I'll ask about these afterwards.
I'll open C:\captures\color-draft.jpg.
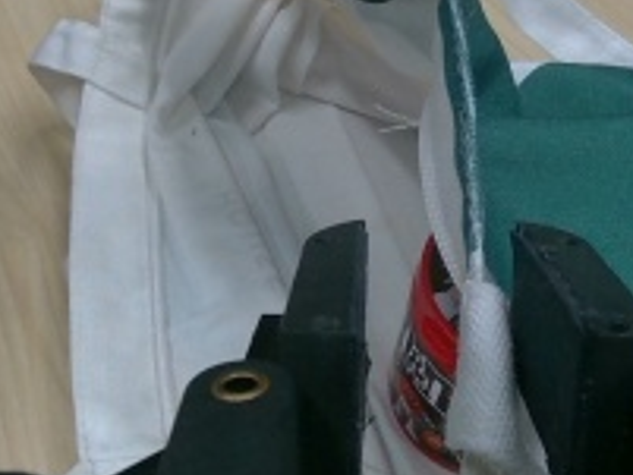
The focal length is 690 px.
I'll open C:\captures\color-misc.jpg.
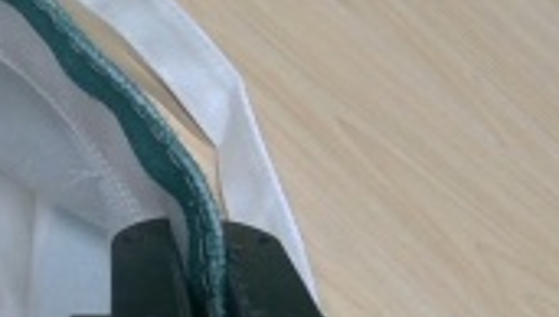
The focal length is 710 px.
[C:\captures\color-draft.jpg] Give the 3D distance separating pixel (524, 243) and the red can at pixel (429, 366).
4.2 in.
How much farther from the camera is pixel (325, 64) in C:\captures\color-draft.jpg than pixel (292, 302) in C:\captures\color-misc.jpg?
10.0 in.
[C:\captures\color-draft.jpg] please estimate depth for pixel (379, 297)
10.8 in.
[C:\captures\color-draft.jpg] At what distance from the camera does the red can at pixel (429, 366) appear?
7.6 in.
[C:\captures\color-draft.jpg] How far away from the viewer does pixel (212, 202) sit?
10.9 in.
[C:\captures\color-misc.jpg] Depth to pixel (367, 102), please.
12.5 in.
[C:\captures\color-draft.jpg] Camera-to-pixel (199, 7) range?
12.4 in.
